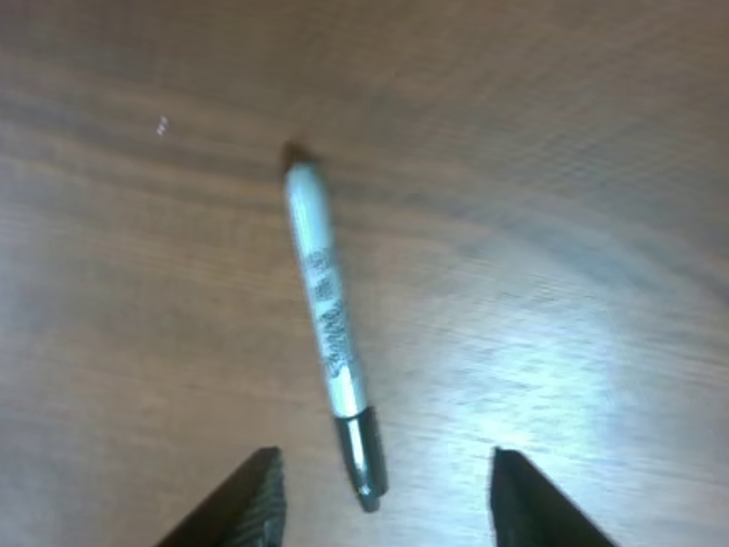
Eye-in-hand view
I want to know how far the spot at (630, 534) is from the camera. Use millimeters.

approx. 218 millimeters

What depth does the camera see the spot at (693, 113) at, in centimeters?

approx. 14.8 centimeters

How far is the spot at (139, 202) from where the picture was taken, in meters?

approx. 0.169 meters

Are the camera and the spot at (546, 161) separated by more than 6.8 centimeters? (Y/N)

Y

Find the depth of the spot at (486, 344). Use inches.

approx. 7.2 inches

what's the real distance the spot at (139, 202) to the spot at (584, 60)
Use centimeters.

approx. 13.7 centimeters

